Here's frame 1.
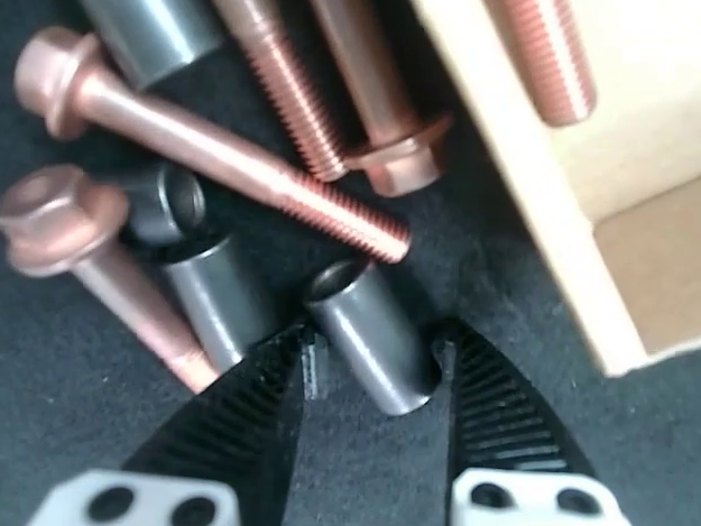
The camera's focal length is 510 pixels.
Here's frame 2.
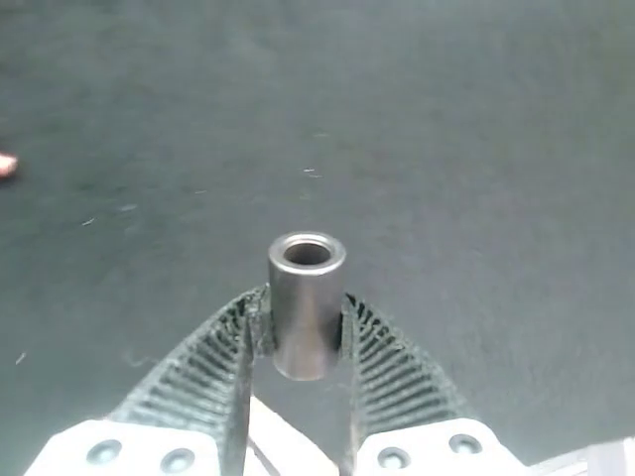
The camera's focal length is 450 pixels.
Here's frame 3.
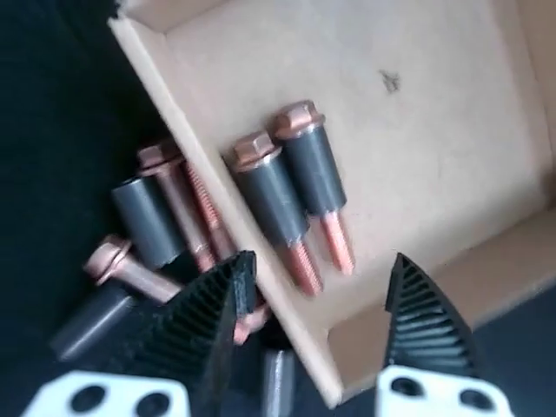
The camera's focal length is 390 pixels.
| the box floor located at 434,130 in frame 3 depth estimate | 188 millimetres. |
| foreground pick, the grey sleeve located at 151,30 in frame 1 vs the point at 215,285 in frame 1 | The grey sleeve located at 151,30 in frame 1. |
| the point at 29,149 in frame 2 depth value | 210 millimetres. |
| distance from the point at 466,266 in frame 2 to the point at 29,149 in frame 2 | 228 millimetres. |
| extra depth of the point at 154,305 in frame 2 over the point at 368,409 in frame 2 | 133 millimetres. |
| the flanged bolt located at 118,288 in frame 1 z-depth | 115 millimetres. |
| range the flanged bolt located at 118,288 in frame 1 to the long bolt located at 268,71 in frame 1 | 59 millimetres. |
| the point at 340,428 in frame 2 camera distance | 239 millimetres. |
